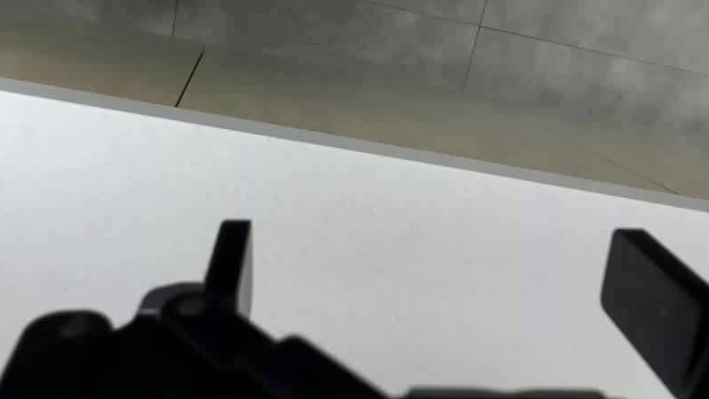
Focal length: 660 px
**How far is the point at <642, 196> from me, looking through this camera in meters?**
Its depth is about 0.510 m.

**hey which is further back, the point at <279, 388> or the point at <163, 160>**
Probably the point at <163, 160>.

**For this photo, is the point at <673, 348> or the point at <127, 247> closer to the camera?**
That's the point at <673, 348>.

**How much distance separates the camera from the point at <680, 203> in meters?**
Maybe 0.518 m.

